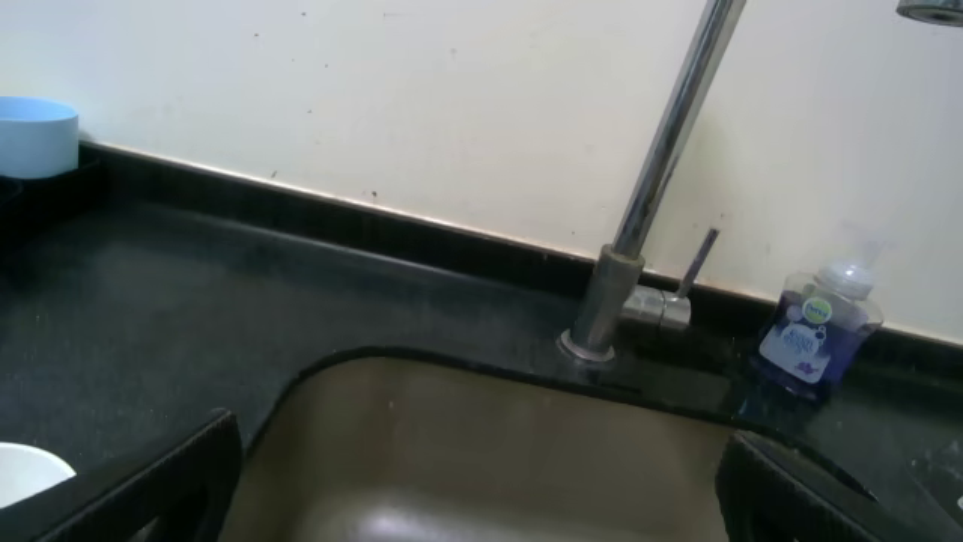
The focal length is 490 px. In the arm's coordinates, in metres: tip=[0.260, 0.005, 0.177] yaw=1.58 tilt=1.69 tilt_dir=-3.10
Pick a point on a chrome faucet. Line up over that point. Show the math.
Chrome faucet: at (656, 166)
Where the gripper would land: below the picture
Offset right in the picture ≈ 0.115 m
Offset up in the picture ≈ 0.311 m
Picture right, in the arm's axes = (cos(yaw), sin(yaw)) = (cos(1.58), sin(1.58)) = (-0.009, 1.000)
Picture up, in the arm's axes = (-sin(yaw), cos(yaw)) = (-1.000, -0.009)
Move = offset right × picture right + offset up × picture up = 0.115 × (-0.009, 1.000) + 0.311 × (-1.000, -0.009) = (-0.312, 0.112) m
Goal = tip + move = (0.260, 0.005) + (-0.312, 0.112) = (-0.052, 0.117) m
Distance to move = √((-0.312)² + 0.112²) = 0.331 m
Already lined up (within 0.02 m)? 0.331 ≥ 0.02, so no
